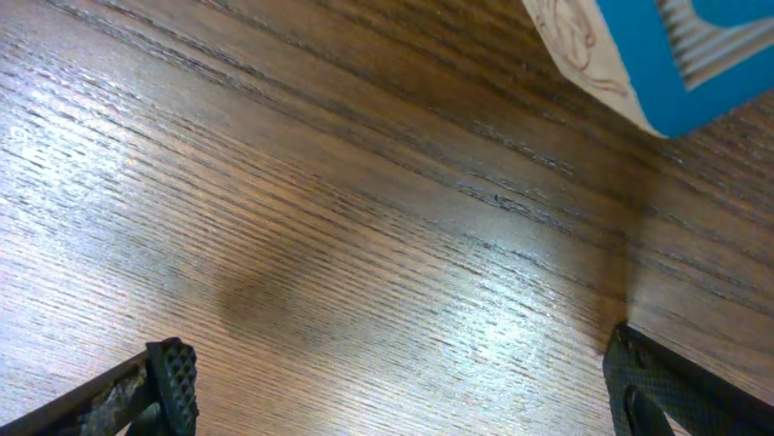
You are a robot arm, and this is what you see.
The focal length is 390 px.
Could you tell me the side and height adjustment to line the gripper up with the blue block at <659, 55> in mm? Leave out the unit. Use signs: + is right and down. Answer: (+26, -70)
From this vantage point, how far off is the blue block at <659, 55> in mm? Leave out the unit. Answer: 36
